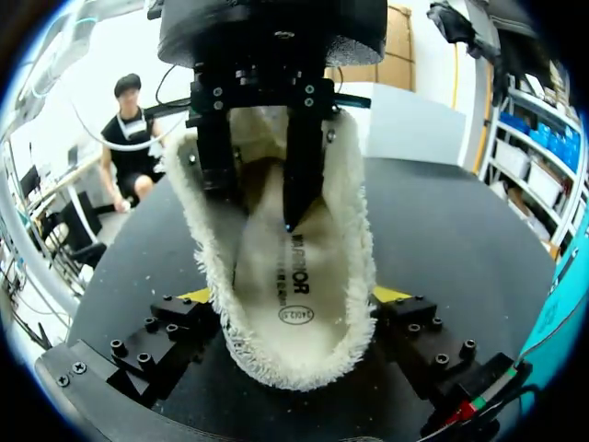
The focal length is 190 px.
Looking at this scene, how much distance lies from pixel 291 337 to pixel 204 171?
98mm

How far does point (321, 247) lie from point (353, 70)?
147.0 cm

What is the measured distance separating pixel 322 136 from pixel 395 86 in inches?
62.57

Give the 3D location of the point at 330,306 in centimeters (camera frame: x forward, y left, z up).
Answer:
(8.9, -1.8, -4.4)

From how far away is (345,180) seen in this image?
9.1 centimetres

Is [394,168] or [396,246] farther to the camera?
[394,168]

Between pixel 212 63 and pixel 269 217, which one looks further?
pixel 269 217

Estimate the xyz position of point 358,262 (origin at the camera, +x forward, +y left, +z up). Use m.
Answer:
(0.080, -0.027, -0.019)

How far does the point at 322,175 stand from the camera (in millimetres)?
121

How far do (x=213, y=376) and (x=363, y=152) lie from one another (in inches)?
14.89

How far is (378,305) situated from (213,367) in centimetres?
9.5

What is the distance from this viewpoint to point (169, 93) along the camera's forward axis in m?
1.081

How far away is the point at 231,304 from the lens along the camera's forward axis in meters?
0.075

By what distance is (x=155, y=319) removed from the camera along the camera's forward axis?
0.200 feet

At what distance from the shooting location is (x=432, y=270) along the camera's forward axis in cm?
12.6

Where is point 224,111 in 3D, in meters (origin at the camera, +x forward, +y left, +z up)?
(0.086, 0.037, 0.056)

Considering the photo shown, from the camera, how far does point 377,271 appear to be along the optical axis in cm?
13.2

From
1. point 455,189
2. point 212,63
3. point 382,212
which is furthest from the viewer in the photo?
point 455,189

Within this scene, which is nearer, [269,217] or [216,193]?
[216,193]

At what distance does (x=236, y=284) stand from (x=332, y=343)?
5.8cm

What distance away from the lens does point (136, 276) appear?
123mm

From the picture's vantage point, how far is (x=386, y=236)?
16.2 cm

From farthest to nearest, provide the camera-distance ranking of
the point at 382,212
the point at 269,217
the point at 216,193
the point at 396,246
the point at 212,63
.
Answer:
the point at 382,212
the point at 396,246
the point at 269,217
the point at 216,193
the point at 212,63
